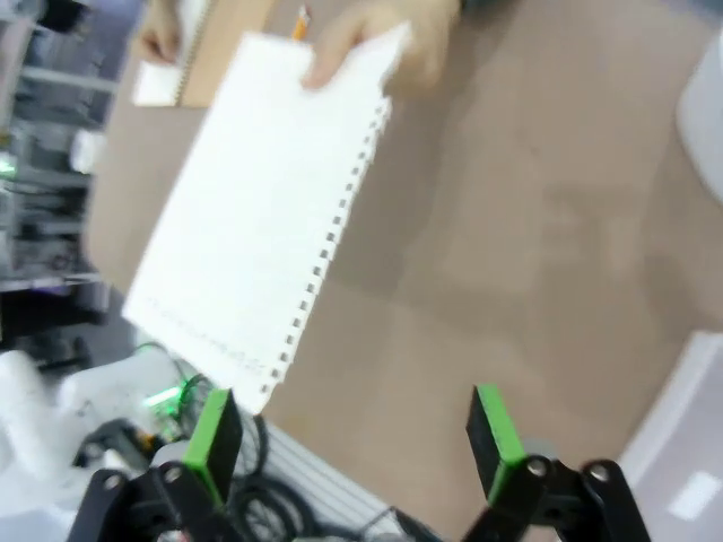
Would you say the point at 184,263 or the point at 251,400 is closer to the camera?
the point at 251,400

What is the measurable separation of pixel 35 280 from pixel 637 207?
9.440 ft

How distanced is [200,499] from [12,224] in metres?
2.598

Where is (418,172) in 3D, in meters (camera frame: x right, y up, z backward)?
(0.052, 0.100, -0.364)

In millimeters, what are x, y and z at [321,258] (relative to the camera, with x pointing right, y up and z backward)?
(-20, 12, -209)

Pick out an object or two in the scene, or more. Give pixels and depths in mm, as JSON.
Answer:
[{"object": "paper", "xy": [267, 213], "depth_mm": 224}]

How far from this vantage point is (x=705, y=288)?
247 millimetres

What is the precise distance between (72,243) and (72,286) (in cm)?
47.1

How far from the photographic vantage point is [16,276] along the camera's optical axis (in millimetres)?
1911

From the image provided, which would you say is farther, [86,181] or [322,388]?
[86,181]

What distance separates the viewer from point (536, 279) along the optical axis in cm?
32.1

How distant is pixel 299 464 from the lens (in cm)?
65.7

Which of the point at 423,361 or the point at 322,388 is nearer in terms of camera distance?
the point at 423,361

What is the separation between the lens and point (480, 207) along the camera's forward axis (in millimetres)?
339

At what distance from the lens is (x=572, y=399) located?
1.021 feet

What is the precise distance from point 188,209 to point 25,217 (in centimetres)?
241.3

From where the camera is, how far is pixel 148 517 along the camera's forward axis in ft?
0.265

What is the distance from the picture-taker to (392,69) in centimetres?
21.9
